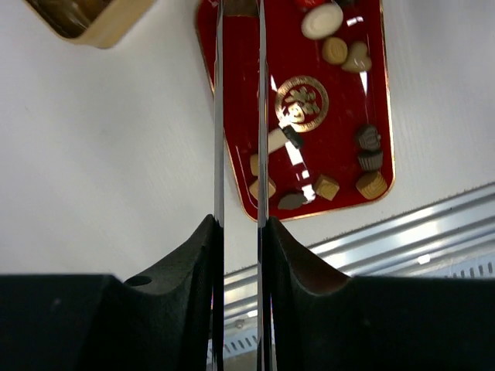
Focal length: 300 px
Input: If a tag for the gripper must sit beside it facing away from the tan heart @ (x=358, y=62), should it go on the gripper's left or right side?
(A) right
(B) left
Output: (B)
Input: If the tan heart is the target, is a leftward correction in the camera view the wrong move?
(A) yes
(B) no
Output: (A)
